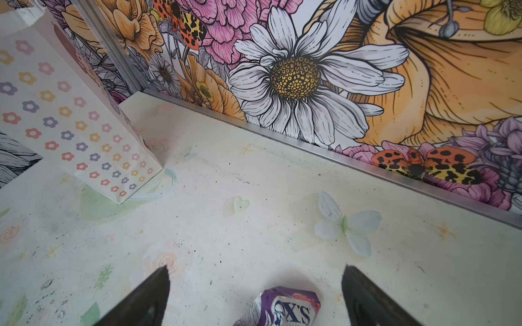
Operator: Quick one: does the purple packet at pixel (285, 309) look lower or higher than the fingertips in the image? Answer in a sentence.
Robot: In the image, the purple packet at pixel (285, 309) appears lower than the fingertips.
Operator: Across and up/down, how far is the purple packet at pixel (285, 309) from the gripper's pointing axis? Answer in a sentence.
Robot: The alignment correction needed for the purple packet at pixel (285, 309) in the end effector's frame is 3.6 cm right and 14.3 cm down.
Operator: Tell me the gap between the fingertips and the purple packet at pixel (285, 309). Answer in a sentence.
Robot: Distance from the claw tips to the purple packet at pixel (285, 309) is estimated at 16.0 cm.
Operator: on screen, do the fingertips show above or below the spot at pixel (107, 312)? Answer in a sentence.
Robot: In the camera image, the fingertips are above the spot at pixel (107, 312).
